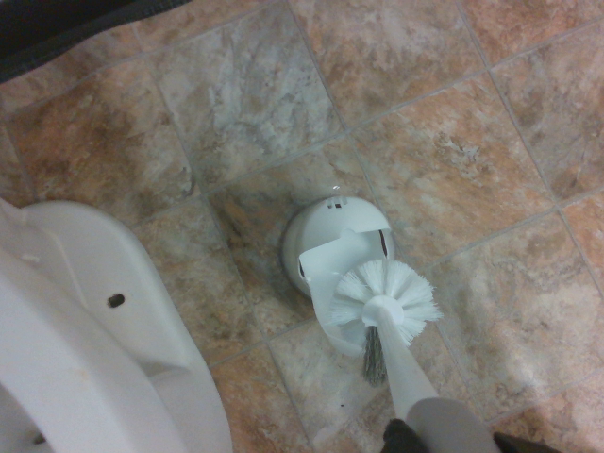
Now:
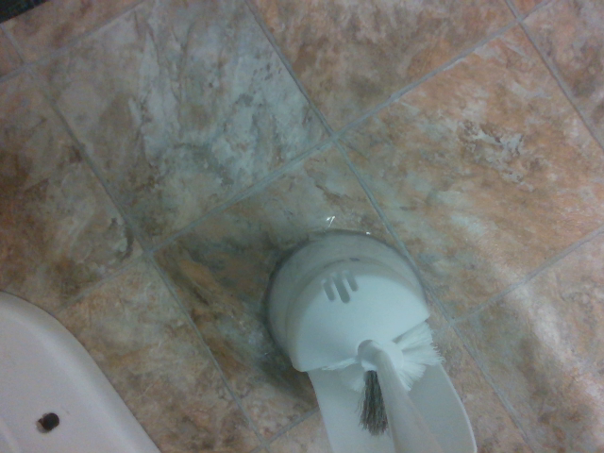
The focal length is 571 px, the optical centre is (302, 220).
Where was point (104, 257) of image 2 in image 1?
[173, 192]
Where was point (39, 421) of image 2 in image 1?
[109, 299]
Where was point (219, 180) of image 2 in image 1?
[262, 150]
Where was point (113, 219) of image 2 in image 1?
[184, 167]
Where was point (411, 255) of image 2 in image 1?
[390, 221]
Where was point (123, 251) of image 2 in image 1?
[187, 191]
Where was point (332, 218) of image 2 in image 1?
[337, 187]
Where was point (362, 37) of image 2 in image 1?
[377, 65]
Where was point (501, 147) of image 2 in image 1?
[463, 154]
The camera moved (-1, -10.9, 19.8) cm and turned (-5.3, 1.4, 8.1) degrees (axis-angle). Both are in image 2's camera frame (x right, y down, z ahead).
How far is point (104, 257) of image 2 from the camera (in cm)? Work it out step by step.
Match in image 1: (173, 192)
Lens distortion: small
Corrected for the turn = (173, 192) rotated by (5.3, -1.4, -8.1) degrees = (151, 158)
Disparity in y = 158 − 257 = -99 px
Pixels from centre = 158 − 220 = -62 px
Depth = (focal length × move down − pixels from centre × move ahead) / disparity = (571 × (-10.9) − (-62) × 19.8) / (-99) = (-6223.9 − (-1227.6)) / (-99) = -4996.3 / (-99) = 50.5 cm
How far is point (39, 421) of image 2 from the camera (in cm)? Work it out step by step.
Match in image 1: (109, 299)
Lens distortion: small
Corrected for the turn = (109, 299) rotated by (5.3, -1.4, -8.1) degrees = (105, 274)
Disparity in y = 274 − 421 = -147 px
Pixels from centre = 274 − 220 = 54 px
Depth = (focal length × move down − pixels from centre × move ahead) / disparity = (571 × (-10.9) − 54 × 19.8) / (-147) = (-6223.9 − 1069.2) / (-147) = -7293.1 / (-147) = 49.6 cm
